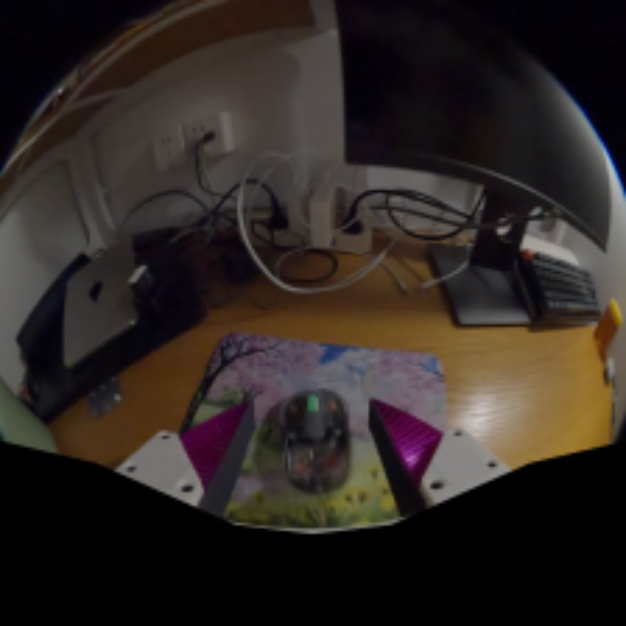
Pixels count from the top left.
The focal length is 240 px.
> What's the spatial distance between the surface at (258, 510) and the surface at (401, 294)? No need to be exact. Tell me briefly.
About 313 mm.
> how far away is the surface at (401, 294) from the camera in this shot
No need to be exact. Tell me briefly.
I'd estimate 329 mm.
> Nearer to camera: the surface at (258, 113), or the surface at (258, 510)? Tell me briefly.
That's the surface at (258, 510).
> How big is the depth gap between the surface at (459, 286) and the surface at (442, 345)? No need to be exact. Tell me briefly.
By about 53 mm.
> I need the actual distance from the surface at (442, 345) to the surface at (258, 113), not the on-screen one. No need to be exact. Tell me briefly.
Around 482 mm, point to point.
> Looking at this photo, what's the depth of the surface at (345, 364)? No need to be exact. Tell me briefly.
I'd estimate 257 mm.
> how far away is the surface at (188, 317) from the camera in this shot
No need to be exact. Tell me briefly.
I'd say 291 mm.
